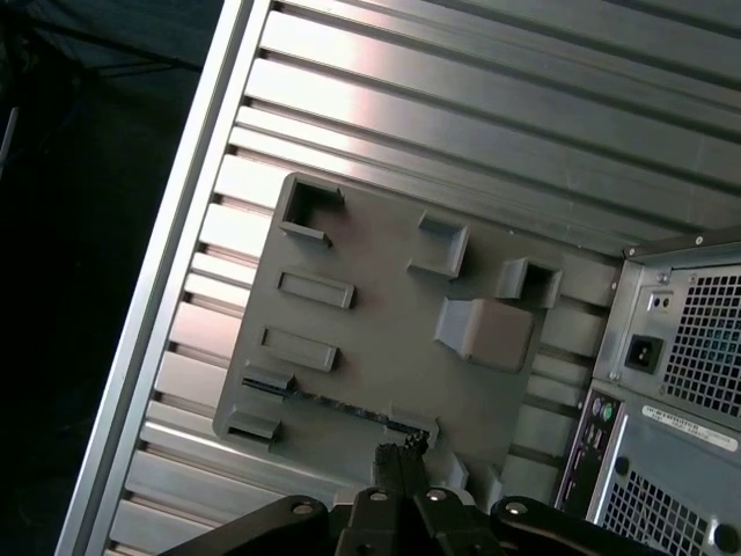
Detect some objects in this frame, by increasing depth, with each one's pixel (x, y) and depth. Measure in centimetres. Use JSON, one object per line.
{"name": "metal computer case", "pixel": [654, 459], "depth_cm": 24.6}
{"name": "gray plastic fixture board", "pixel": [373, 316], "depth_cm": 34.2}

